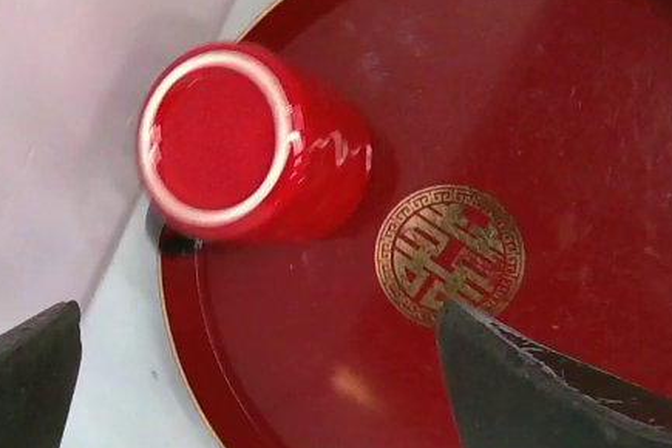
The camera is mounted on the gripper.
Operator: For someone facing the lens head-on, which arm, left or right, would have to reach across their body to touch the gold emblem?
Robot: right
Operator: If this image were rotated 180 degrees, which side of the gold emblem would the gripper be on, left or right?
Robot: right
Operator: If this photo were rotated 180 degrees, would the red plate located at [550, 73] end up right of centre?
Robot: no
